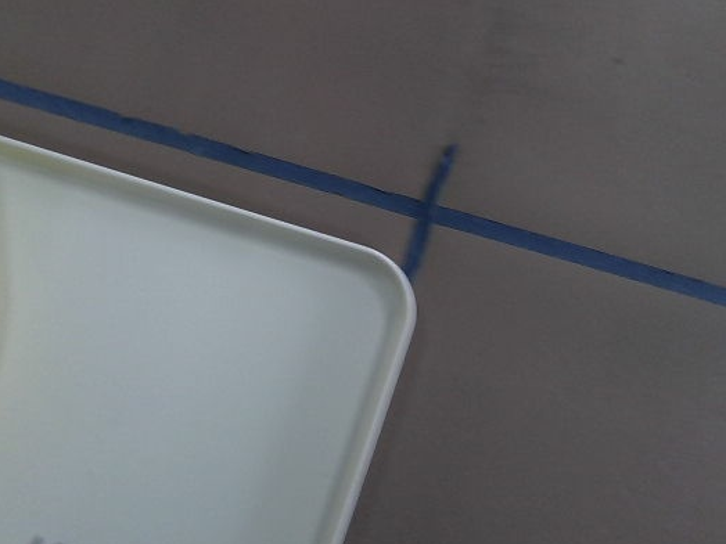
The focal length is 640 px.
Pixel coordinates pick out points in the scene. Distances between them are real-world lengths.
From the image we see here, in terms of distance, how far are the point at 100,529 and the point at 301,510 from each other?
0.323 feet

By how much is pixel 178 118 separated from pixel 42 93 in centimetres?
7.0

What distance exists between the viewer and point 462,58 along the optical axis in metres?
0.350

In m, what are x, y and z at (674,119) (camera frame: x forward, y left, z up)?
(0.359, -0.172, 0.084)

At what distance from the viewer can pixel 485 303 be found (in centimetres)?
34.2

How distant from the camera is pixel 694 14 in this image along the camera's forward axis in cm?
36.4

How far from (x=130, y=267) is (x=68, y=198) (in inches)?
1.86

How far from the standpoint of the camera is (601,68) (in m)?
0.357

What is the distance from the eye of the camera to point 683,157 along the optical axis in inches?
14.10

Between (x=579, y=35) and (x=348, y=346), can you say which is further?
(x=579, y=35)

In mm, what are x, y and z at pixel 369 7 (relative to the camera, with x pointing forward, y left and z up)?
(347, -3, 143)

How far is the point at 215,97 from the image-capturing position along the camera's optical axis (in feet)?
1.101

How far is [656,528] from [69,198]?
13.77 inches

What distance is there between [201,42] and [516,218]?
191mm

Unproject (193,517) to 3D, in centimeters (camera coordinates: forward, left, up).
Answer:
(31.9, 8.4, -12.2)

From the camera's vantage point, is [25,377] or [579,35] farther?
[579,35]

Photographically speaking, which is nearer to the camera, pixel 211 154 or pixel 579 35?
pixel 211 154

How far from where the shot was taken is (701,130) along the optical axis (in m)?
0.360

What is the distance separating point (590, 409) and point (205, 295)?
0.211 meters

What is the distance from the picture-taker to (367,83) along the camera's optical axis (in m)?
0.344

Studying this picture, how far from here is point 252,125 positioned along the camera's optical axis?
1.104ft
